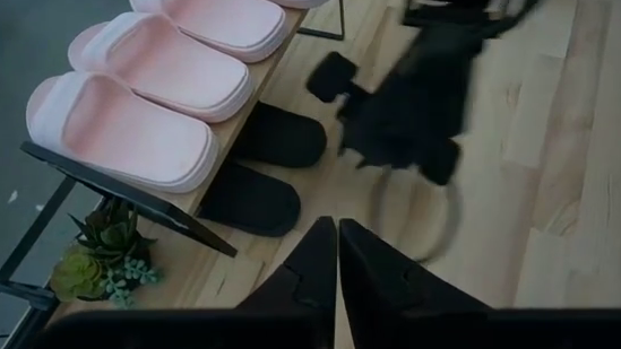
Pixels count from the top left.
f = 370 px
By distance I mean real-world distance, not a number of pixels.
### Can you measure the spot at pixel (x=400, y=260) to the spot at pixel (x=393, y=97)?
9.1in

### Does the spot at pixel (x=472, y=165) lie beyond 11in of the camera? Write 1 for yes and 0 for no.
1

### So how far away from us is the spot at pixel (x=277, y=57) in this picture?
16.7in

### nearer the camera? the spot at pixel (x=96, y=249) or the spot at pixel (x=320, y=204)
The spot at pixel (x=96, y=249)

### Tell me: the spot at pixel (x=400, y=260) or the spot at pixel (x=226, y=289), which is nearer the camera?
The spot at pixel (x=400, y=260)

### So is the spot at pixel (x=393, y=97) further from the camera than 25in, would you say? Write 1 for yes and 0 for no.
0

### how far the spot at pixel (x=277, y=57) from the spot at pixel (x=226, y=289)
11.6in

